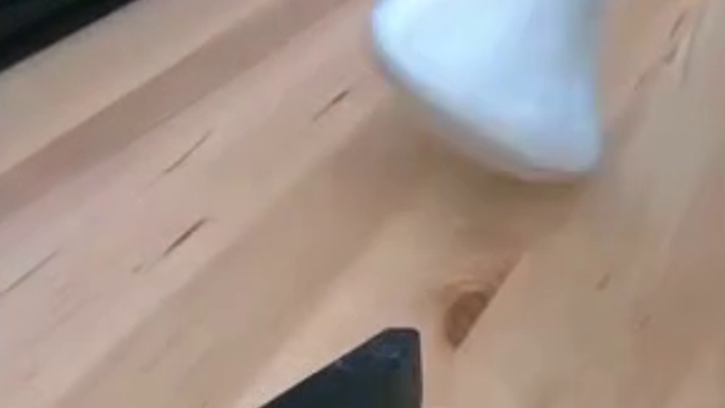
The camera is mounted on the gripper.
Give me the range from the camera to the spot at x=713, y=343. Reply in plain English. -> Along the camera's viewing axis, the spot at x=713, y=343 is 0.236 m out.
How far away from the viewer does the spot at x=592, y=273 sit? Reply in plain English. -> The distance between the lens and the spot at x=592, y=273 is 0.262 m.
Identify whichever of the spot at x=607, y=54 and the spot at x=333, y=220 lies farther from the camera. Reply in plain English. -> From the camera's viewpoint, the farther of the spot at x=607, y=54 and the spot at x=333, y=220 is the spot at x=607, y=54.
